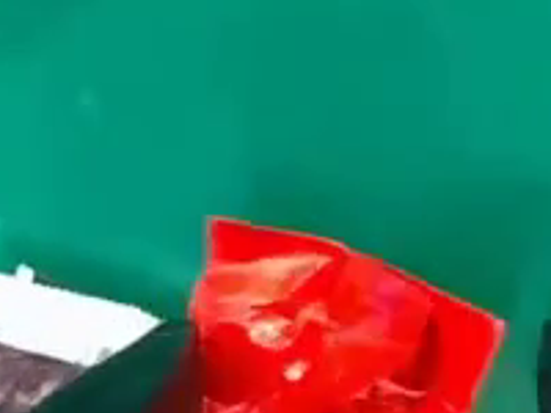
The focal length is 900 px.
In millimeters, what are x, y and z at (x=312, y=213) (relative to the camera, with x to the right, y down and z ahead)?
(5, 1, 117)

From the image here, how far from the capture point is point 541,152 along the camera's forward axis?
0.108 m

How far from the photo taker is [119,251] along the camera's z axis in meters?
0.126

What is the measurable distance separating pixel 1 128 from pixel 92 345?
3.3 centimetres

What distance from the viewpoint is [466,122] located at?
0.109 metres

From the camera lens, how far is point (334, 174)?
11.5 cm

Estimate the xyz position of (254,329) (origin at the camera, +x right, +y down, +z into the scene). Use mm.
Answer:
(-2, 14, 101)

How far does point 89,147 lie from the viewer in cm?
12.3

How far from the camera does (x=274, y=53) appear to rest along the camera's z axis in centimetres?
11.3

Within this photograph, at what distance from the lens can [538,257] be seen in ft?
0.364

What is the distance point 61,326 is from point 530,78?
0.228 ft

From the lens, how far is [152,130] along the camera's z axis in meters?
0.120

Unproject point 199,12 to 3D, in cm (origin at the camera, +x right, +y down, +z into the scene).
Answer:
(-1.0, -2.5, 11.4)

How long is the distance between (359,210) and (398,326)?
0.022 m

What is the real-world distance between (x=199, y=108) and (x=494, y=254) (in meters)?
0.042

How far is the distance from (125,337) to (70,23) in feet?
0.139

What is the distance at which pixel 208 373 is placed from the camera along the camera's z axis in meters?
0.103

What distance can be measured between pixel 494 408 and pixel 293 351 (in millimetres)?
34
